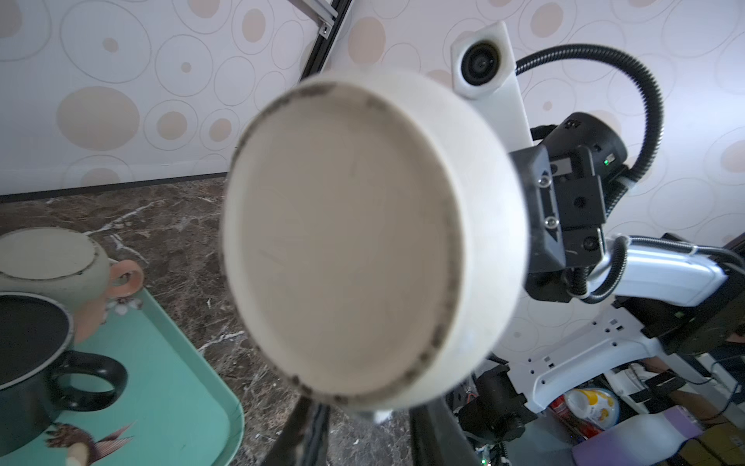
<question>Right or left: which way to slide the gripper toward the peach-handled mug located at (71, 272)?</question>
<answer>Left</answer>
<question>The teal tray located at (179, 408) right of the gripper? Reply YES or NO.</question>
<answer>NO</answer>
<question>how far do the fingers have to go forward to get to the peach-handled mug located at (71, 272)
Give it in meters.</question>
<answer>0.146 m</answer>
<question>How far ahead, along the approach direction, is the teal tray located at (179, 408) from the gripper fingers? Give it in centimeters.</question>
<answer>12.1 cm</answer>
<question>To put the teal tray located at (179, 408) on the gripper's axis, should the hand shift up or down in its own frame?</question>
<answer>Down</answer>
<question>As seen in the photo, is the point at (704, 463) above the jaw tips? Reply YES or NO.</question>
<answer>NO</answer>
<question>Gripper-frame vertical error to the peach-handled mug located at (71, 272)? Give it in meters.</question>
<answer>0.053 m down</answer>
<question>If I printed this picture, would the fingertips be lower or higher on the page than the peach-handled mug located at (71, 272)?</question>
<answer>Lower</answer>
